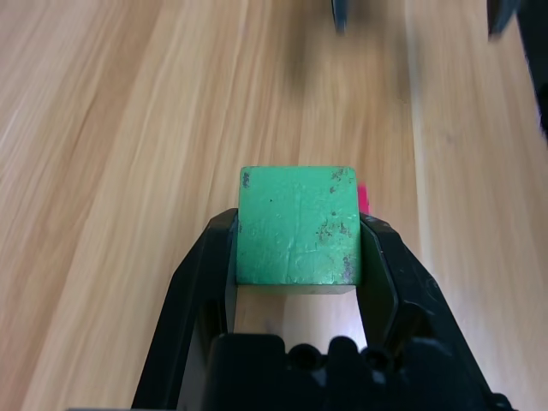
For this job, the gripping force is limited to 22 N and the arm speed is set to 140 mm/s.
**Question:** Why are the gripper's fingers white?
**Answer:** The gripper's fingers are not white; they are black.

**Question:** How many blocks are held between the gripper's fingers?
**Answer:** One block is held between the gripper's fingers.

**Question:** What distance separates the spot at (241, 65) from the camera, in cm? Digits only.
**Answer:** 28.0

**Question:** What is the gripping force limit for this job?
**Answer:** The gripping force limit for this job is 22 N.

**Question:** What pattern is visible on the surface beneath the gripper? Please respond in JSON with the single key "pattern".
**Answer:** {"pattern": "wood grain"}

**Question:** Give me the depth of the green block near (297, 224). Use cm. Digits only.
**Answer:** 10.8

